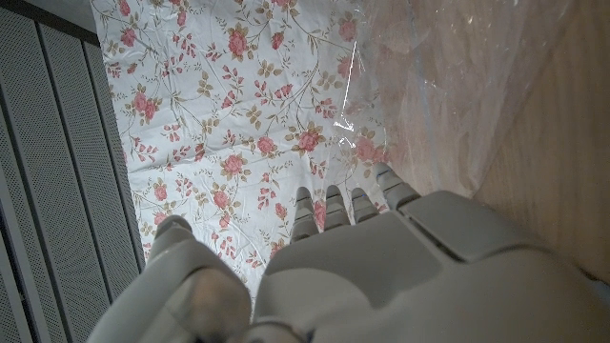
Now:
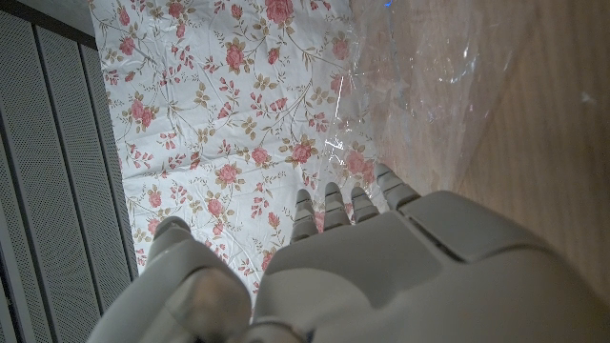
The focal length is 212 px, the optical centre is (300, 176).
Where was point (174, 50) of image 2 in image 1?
[176, 38]
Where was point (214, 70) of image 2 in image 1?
[217, 57]
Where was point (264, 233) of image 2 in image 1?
[271, 225]
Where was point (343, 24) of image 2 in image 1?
[350, 3]
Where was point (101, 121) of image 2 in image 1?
[106, 118]
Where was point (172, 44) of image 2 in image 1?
[174, 33]
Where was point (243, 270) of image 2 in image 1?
[251, 262]
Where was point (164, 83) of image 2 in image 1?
[166, 73]
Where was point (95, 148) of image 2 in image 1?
[101, 145]
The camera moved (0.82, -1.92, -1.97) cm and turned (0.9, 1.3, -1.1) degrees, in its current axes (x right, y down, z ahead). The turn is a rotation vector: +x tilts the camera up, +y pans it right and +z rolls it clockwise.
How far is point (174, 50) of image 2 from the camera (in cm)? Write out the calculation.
Match in image 1: (176, 38)
Lens distortion: small, but non-square pixels can throw off triangulation
Estimated depth: about 68.0 cm
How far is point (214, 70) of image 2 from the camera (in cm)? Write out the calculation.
Match in image 1: (217, 57)
Lens distortion: small, but non-square pixels can throw off triangulation
Estimated depth: about 65.8 cm
